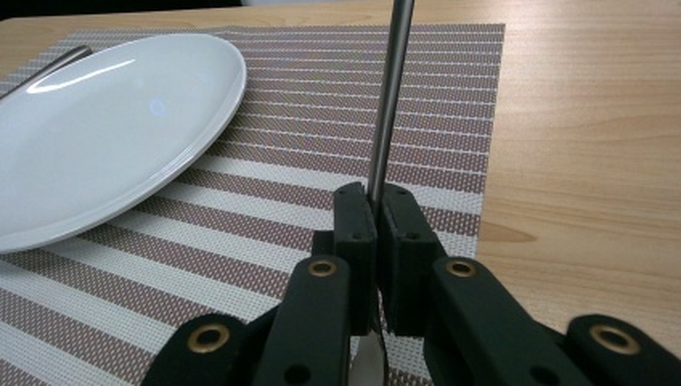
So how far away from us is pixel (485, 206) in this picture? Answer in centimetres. 14.8 cm
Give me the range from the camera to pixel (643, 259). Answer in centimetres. 12.2 cm
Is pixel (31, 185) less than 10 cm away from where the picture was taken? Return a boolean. false
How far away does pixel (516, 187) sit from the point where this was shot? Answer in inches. 6.0 in
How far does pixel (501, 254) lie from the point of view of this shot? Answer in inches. 5.2 in
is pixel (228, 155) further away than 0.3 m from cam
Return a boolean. false
